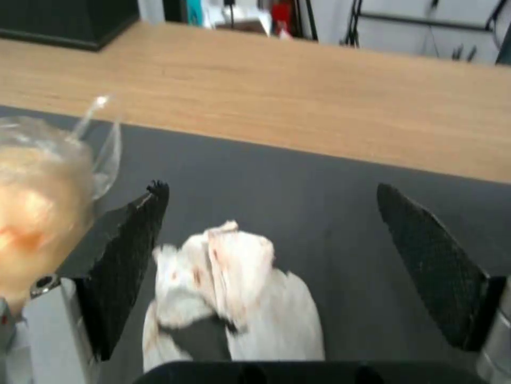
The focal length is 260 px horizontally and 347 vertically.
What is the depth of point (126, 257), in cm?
8.9
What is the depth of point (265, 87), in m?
0.30
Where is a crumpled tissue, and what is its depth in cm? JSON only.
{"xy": [235, 288], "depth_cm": 13.2}
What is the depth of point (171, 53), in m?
0.35
